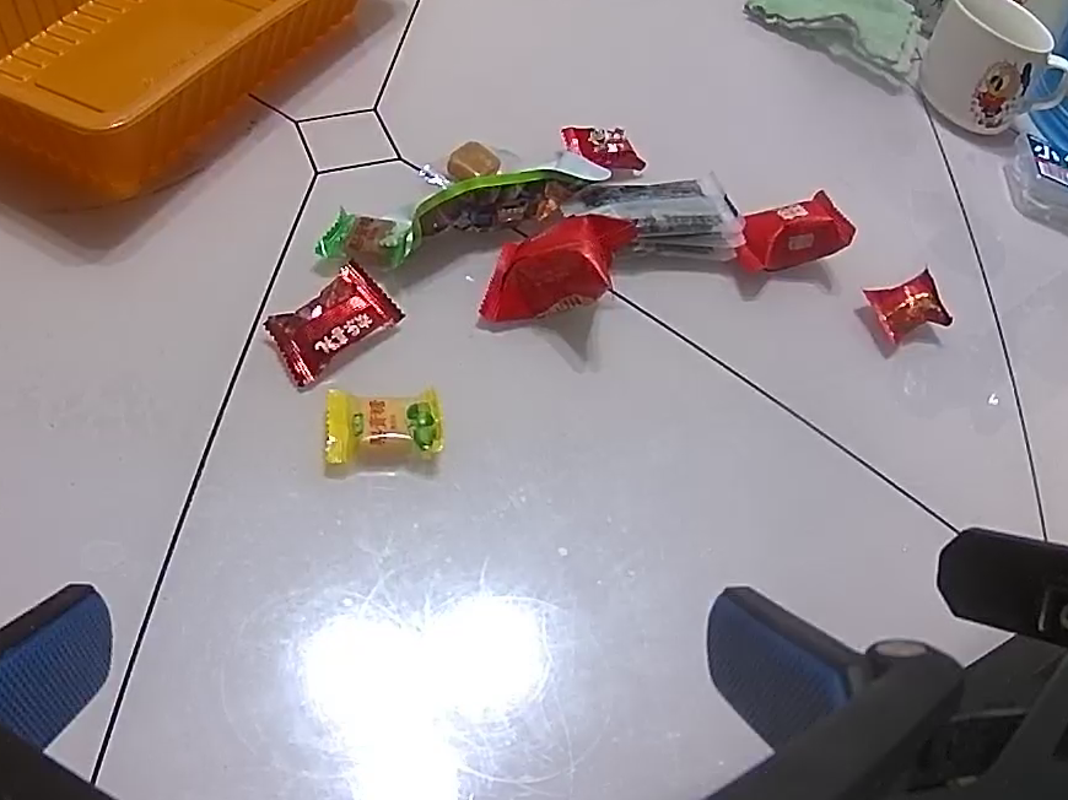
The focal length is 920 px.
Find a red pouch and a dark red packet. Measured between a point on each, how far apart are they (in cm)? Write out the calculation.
Red pouch: pixel (545, 273), depth ≈ 39.1 cm
Dark red packet: pixel (355, 307), depth ≈ 39.2 cm
Difference across the image ≈ 8.3 cm
Depth difference = 39.2 − 39.1 = 0.1 cm
Total distance = √(difference across the image² + depth difference²) = √(8.3² + 0.1²) = 8.3 cm
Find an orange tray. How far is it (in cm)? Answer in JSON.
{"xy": [96, 41], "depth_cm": 52.4}
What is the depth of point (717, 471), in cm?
37.0
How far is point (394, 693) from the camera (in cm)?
30.4
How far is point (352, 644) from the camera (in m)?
0.32
